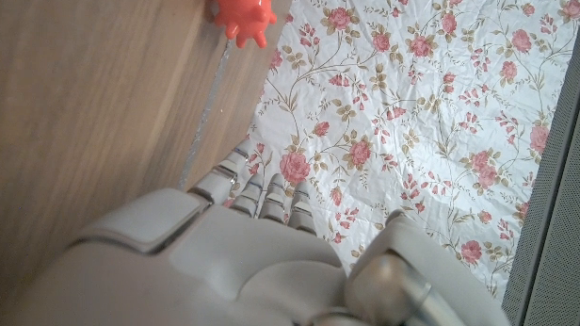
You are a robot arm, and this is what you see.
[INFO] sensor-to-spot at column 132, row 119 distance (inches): 5.9
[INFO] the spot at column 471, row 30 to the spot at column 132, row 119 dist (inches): 32.9
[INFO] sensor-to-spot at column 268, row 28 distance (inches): 16.6
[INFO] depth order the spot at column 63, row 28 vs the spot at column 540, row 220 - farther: spot at column 540, row 220
